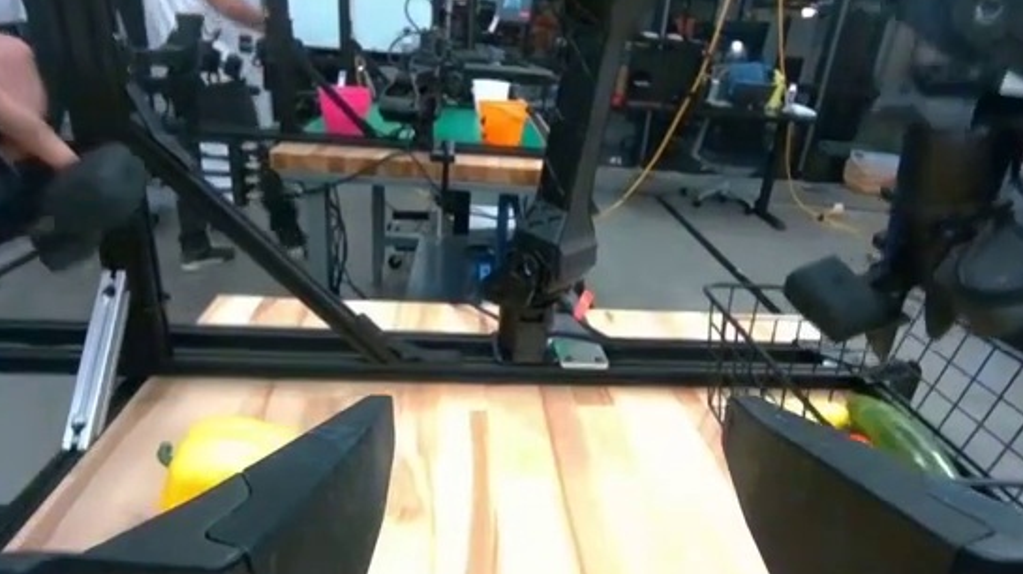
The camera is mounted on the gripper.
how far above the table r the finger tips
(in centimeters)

26.3

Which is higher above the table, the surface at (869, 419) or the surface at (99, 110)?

surface at (99, 110)

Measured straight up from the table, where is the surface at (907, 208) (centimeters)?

24.1

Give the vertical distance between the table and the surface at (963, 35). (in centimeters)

34.1

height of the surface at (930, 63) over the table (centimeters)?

32.6

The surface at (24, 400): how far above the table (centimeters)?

0.0

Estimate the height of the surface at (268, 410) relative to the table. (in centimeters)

0.0

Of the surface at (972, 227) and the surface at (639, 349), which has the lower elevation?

surface at (639, 349)

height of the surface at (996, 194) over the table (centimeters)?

25.8

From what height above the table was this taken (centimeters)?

32.6

